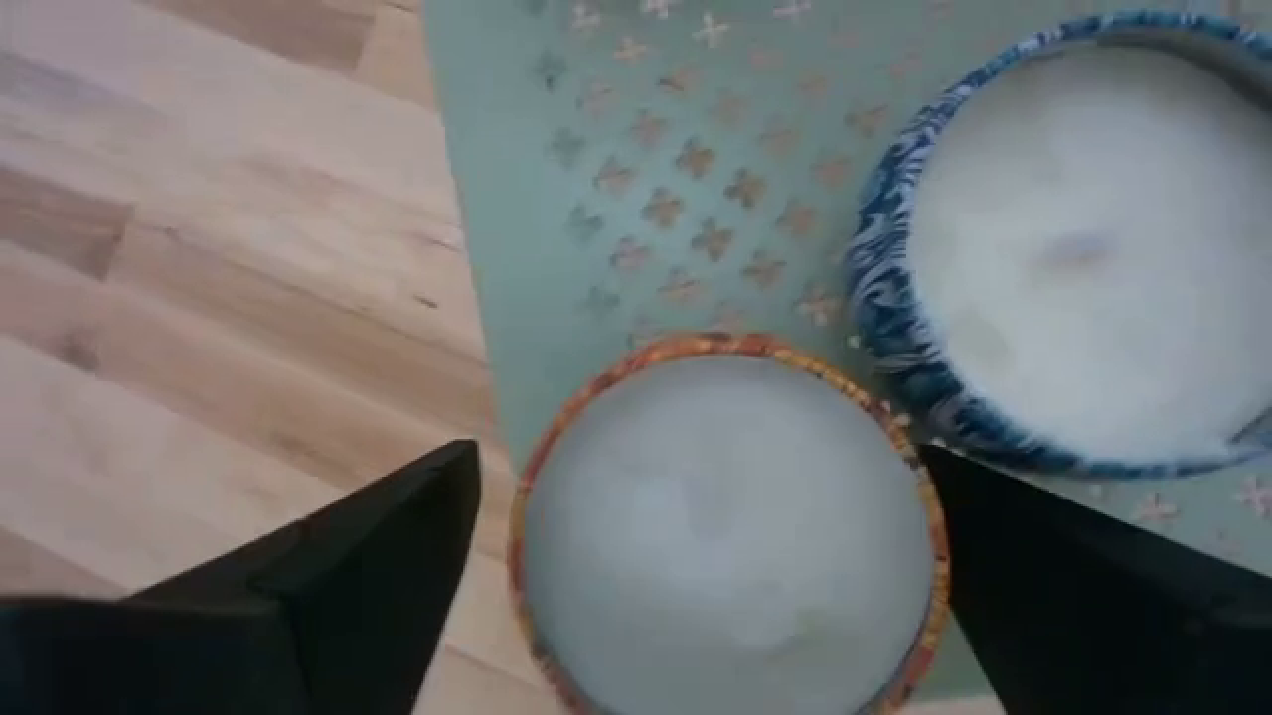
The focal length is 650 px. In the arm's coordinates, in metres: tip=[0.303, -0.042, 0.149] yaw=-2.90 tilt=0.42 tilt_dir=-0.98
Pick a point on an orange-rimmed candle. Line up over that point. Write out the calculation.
Orange-rimmed candle: pixel (726, 527)
Spot straight below the gripper: (699, 470)
Error right in the image ~ 0.005 m
Error up in the image ~ -0.008 m
Image right, in the arm's axes = (cos(yaw), sin(yaw)) = (cos(-2.90), sin(-2.90)) = (-0.971, -0.239)
Image up, in the arm's axes = (-sin(yaw), cos(yaw)) = (0.239, -0.971)
Move = error right * image right + error up * image up = 0.005 * (-0.971, -0.239) + (-0.008) * (0.239, -0.971) = (-0.007, 0.007) m
Target = tip + move = (0.303, -0.042) + (-0.007, 0.007) = (0.296, -0.035) m
Distance to move = sqrt((-0.007)**2 + 0.007**2) = 0.010 m
Lined up already (within 0.02 m)? 0.010 < 0.02, so yes
